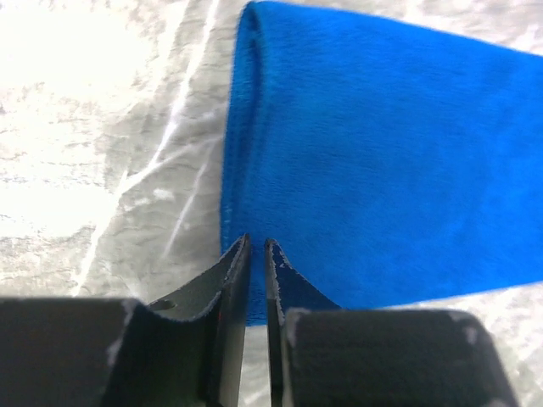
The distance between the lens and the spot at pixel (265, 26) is 0.138 m.
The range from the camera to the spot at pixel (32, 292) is 0.141 m.
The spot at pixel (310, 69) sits 0.148 m from the camera.
